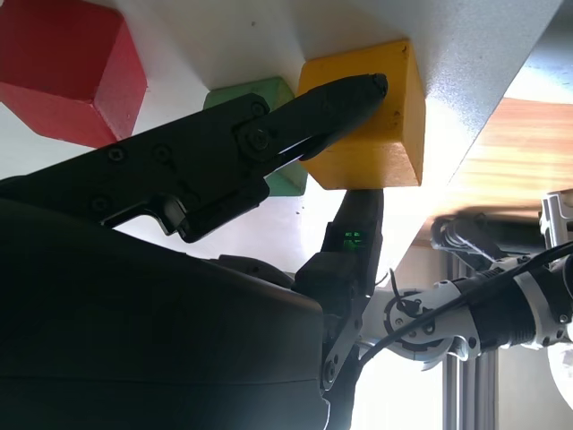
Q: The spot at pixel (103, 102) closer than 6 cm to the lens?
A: no
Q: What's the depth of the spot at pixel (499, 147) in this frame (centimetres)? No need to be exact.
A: 99 cm
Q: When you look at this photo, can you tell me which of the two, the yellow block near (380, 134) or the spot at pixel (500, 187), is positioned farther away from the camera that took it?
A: the spot at pixel (500, 187)
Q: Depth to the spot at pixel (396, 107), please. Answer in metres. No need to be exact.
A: 0.13 m
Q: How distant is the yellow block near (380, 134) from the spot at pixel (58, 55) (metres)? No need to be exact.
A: 0.13 m
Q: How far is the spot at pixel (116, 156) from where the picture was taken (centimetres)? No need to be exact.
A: 8 cm
